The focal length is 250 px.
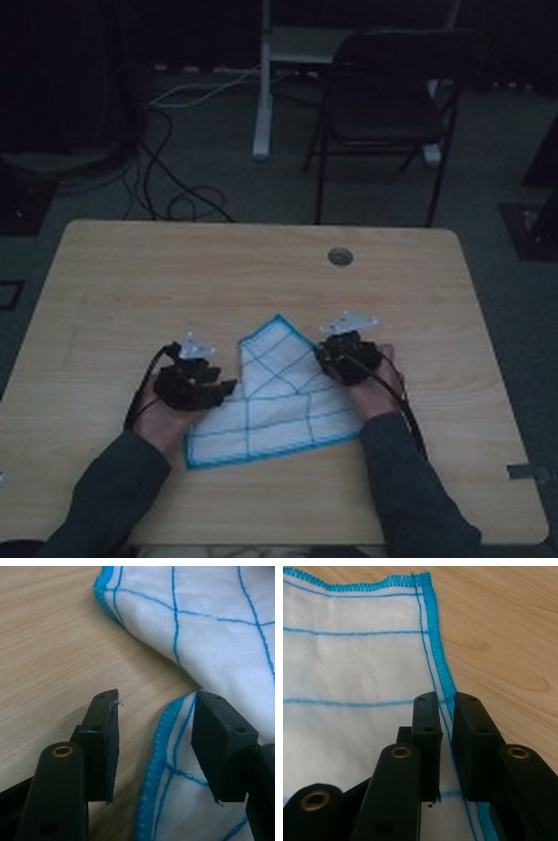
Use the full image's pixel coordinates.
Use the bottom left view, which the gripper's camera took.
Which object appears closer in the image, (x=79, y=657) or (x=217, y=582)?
(x=79, y=657)

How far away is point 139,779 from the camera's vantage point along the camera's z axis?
10.5 cm

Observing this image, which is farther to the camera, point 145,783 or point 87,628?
point 87,628

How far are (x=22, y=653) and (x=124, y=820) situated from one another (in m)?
0.091

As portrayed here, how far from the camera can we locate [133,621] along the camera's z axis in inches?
4.88

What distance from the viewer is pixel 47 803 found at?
0.171 ft

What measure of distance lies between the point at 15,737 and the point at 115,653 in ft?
0.206

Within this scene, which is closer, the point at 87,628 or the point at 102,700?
the point at 102,700

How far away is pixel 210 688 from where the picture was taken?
0.359 feet

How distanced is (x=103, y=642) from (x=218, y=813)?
0.322 feet

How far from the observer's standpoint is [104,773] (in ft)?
0.241

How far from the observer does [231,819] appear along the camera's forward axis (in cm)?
10.0

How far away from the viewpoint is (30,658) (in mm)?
122

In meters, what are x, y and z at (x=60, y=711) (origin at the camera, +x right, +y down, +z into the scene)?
(-0.035, 0.003, 0.112)

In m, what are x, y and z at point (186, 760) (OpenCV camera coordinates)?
(0.021, 0.025, 0.109)

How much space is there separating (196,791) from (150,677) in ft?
0.190

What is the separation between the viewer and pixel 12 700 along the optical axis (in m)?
0.111

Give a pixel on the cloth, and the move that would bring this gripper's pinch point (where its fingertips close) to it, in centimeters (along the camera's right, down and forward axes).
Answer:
[262,640], offset (6.1, -4.2, 2.3)
